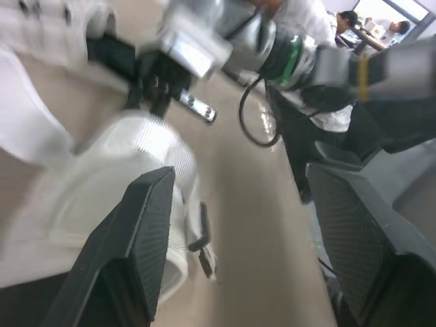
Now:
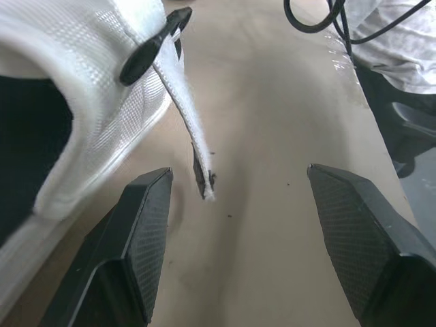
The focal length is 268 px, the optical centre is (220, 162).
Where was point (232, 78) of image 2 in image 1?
[200, 165]
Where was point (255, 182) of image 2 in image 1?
[224, 253]
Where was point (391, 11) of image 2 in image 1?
hidden
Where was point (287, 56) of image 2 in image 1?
[237, 136]
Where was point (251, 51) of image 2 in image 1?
[211, 135]
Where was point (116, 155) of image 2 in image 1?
hidden
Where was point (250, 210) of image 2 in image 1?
[223, 275]
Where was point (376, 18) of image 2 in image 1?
hidden
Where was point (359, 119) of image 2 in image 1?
[287, 188]
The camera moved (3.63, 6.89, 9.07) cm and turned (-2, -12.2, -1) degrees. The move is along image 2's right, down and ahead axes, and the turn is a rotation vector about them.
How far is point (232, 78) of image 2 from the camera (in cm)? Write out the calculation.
In image 1: (200, 165)
Lens distortion: small
Without the rotation = (200, 165) rotated by (2, 12.2, 1) degrees = (257, 156)
Parallax in y = 156 - 78 = 78 px
Pixels from centre = 156 - 162 = -6 px
Depth = (focal length * move down - pixels from centre * move ahead) / parallax = (268 * 6.89 - (-6) * 9.07) / 78 = (1846.52 - (-54.42)) / 78 = 1900.94 / 78 = 24.4 cm
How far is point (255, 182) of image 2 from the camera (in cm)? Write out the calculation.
In image 1: (224, 253)
Lens distortion: small
Without the rotation = (224, 253) rotated by (2, 12.2, 1) degrees = (280, 245)
Parallax in y = 245 - 182 = 63 px
Pixels from centre = 245 - 162 = 83 px
Depth = (focal length * move down - pixels from centre * move ahead) / parallax = (268 * 6.89 - 83 * 9.07) / 63 = (1846.52 - 752.81) / 63 = 1093.71 / 63 = 17.4 cm
